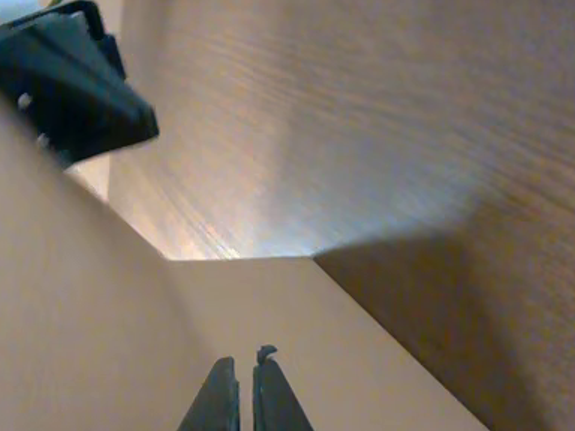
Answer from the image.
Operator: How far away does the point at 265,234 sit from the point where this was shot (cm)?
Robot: Approximately 36.4 centimetres
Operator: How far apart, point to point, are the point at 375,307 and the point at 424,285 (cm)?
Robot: Approximately 3.9 centimetres
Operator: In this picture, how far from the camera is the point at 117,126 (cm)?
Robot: Approximately 20.6 centimetres
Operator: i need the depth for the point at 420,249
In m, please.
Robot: Approximately 0.228 metres
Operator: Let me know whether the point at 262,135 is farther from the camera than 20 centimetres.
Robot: Yes
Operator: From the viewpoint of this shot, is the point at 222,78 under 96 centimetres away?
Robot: Yes
